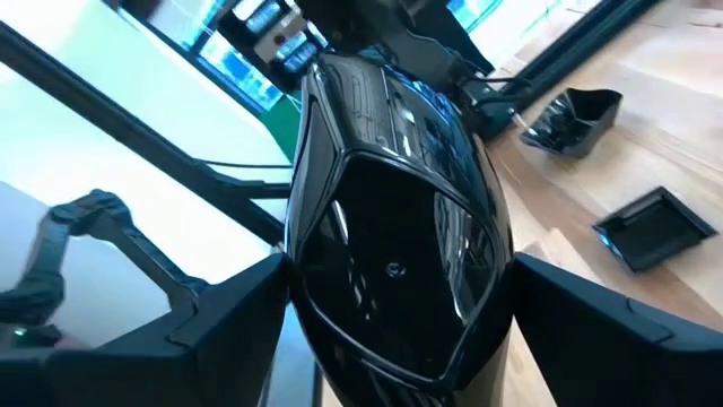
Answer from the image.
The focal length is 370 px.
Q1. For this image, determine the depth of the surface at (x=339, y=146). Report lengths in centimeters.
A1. Estimated at 9.0 cm.

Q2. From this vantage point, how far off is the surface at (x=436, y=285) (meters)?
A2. Around 0.089 m.

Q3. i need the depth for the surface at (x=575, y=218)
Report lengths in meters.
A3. Looks like 0.364 m.

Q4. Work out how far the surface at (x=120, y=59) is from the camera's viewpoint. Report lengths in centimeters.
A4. 244.7 cm or so.

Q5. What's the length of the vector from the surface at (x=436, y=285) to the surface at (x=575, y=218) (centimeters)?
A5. Around 33.5 cm.

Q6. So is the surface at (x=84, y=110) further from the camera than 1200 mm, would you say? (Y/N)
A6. N

